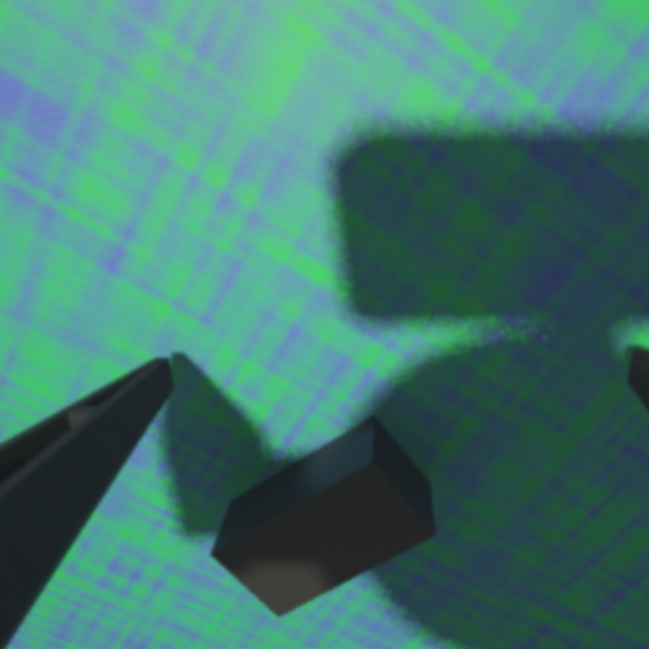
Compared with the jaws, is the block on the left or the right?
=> left
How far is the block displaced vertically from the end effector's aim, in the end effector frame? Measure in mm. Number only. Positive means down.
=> +32
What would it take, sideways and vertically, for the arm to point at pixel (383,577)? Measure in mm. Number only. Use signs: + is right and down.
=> [-4, +70]
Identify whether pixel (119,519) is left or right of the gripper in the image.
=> left
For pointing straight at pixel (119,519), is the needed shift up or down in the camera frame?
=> down
